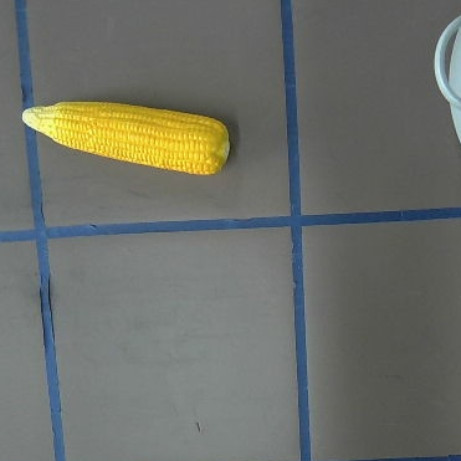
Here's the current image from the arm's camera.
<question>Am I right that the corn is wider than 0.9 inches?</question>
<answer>yes</answer>
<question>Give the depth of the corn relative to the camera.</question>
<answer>Around 19.0 inches.</answer>
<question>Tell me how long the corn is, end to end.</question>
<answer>It's about 7.3 inches long.</answer>
